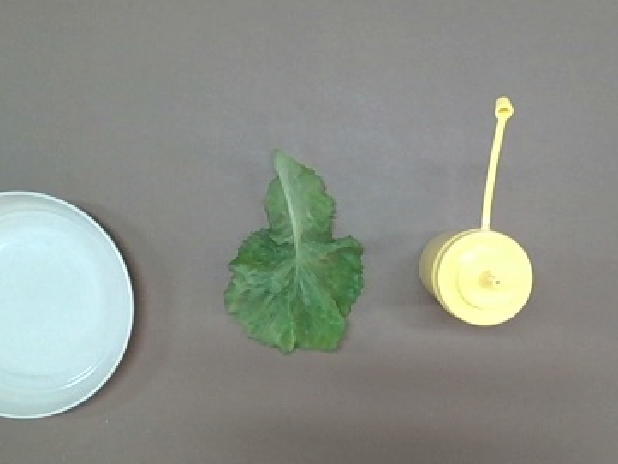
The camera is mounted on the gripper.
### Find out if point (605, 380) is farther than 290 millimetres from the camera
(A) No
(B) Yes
B

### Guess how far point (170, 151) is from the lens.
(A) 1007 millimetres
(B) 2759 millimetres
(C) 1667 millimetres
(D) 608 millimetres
D

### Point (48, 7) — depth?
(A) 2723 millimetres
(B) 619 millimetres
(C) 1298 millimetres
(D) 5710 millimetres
B

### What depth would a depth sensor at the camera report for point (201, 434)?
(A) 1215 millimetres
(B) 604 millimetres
B

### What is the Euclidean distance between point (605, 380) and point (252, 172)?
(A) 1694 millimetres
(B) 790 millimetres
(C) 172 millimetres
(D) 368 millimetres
D

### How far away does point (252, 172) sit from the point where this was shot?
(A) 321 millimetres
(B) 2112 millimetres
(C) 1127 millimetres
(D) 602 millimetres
D

